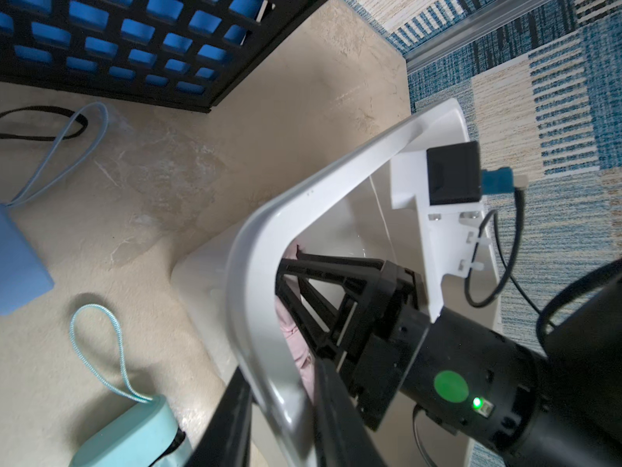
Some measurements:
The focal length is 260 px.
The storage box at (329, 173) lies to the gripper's right.
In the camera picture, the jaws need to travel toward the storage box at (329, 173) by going up.
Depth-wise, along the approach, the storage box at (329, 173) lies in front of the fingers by 4.8 cm.
